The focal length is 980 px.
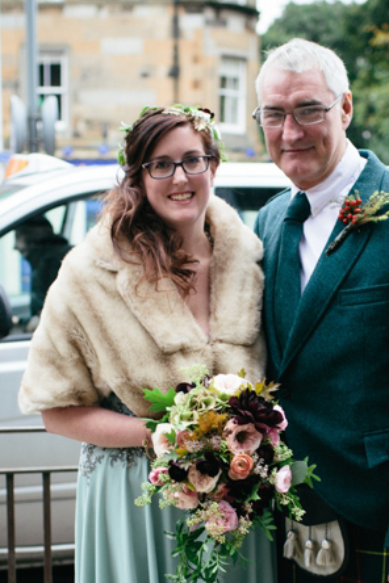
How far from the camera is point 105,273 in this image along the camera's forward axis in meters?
2.36

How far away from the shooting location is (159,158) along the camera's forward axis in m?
2.38

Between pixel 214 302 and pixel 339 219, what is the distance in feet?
1.18

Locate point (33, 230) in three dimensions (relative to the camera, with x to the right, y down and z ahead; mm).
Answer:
(-796, -296, 4954)

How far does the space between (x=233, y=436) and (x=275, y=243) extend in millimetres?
670

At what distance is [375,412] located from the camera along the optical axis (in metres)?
2.21

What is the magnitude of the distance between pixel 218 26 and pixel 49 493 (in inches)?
924

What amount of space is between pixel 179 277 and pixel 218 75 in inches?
947

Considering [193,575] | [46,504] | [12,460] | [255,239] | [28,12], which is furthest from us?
[28,12]

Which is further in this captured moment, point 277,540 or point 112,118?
point 112,118

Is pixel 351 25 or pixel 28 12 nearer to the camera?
pixel 28 12

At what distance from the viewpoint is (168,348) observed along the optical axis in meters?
2.28

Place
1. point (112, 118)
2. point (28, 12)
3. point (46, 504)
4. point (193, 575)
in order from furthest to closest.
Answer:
point (112, 118), point (28, 12), point (46, 504), point (193, 575)

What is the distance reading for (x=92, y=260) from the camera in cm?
238

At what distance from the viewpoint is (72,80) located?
25532 mm

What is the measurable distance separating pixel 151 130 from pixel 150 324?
465 mm

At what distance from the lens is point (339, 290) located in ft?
7.41

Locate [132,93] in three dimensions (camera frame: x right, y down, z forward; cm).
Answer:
(-157, -497, 2575)

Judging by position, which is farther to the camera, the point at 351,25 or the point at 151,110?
the point at 351,25

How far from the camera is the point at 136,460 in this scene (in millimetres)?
2364

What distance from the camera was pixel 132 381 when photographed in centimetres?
231

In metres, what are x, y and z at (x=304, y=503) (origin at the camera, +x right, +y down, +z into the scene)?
(0.26, 0.50, 2.26)

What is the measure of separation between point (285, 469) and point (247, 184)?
10.3ft
